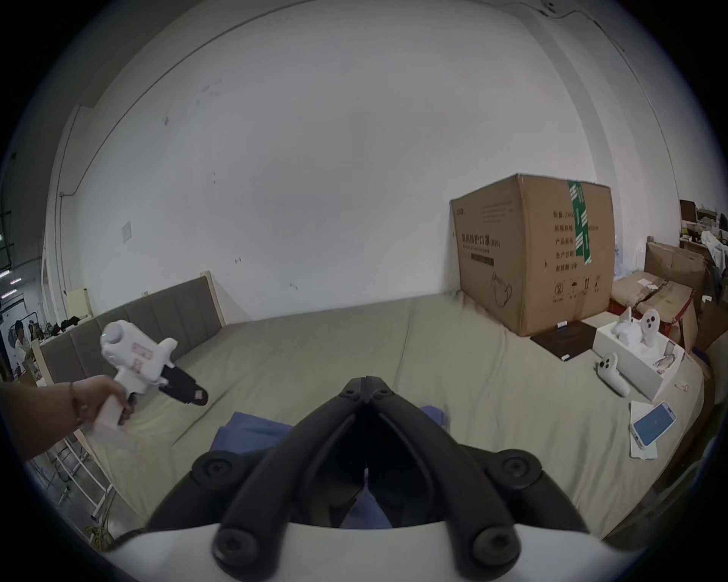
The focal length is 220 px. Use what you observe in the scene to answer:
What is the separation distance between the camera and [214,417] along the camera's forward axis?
413mm

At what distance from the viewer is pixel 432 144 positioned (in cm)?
94.7

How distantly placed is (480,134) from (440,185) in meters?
0.444

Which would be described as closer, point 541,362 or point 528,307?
point 541,362

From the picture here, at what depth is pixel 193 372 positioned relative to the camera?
2.130 ft

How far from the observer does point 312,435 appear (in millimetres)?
63

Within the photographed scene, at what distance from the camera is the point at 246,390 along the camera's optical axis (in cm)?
53.2

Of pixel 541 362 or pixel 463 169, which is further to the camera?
pixel 463 169

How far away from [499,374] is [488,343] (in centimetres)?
15.8

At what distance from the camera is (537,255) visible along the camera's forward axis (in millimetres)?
487

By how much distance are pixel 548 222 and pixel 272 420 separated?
2.964 feet

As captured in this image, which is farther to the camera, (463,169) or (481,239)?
(463,169)

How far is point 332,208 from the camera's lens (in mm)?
1069

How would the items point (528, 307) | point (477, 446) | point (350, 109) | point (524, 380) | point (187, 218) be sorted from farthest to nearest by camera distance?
point (187, 218), point (350, 109), point (528, 307), point (524, 380), point (477, 446)

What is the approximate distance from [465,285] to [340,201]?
0.787 metres

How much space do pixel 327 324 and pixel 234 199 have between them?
933mm

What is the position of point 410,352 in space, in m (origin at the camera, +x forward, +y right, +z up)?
(0.618, 0.138, -0.185)

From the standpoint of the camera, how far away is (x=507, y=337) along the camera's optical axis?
0.569m

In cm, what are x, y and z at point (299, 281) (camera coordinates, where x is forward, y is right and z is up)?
(117.6, -36.1, 5.4)

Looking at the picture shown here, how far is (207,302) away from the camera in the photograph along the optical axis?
1.123m

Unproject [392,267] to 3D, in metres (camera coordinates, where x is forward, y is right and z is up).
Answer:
(1.130, 0.153, 0.126)

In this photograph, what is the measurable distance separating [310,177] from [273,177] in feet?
0.718

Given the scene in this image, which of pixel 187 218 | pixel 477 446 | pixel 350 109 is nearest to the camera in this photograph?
pixel 477 446
